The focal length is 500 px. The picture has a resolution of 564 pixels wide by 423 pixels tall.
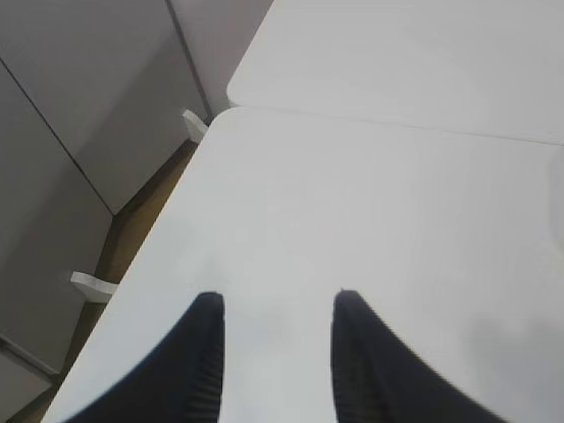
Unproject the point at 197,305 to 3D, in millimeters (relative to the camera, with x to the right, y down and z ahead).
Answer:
(-18, 20, 110)

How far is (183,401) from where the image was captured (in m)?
0.075

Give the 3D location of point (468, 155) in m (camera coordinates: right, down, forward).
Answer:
(0.153, -0.046, 0.416)

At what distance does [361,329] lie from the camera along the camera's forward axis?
0.322 ft

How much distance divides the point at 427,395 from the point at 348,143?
37.7cm

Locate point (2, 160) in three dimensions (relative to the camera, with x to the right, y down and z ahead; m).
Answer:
(-0.488, -0.089, 0.868)

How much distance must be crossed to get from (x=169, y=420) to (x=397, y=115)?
1.375 feet

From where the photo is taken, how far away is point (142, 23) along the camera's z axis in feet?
3.541

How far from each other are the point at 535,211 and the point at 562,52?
0.194m

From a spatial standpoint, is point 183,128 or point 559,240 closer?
point 559,240

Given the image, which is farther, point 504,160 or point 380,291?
point 504,160

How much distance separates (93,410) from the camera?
7.2 centimetres

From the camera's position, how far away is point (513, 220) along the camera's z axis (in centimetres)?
37.4

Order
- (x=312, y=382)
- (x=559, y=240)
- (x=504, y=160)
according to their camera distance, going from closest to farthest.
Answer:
(x=312, y=382) < (x=559, y=240) < (x=504, y=160)

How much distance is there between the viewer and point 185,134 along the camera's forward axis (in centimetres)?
132.5

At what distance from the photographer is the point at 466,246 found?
36.6 centimetres

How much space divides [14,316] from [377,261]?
78.6 centimetres

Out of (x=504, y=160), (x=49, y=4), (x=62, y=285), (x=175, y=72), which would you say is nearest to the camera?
(x=504, y=160)

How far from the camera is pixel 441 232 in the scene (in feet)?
1.231

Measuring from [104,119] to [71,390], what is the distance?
0.843 meters

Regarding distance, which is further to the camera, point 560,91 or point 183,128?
point 183,128

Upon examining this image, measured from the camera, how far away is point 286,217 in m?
0.402

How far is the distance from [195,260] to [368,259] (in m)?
0.132
